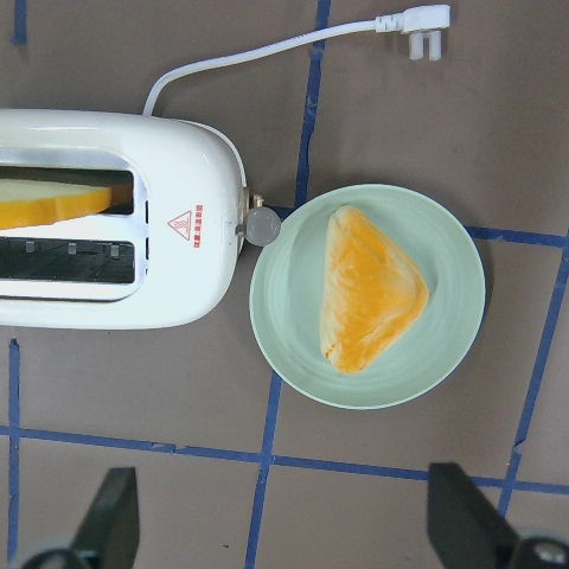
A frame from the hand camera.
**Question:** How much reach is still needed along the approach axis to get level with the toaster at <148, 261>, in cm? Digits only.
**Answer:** 17

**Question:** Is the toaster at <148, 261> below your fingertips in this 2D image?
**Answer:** no

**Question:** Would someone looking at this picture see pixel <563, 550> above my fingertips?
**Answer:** no

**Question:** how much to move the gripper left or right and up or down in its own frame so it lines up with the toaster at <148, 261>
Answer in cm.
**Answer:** left 7, then up 6

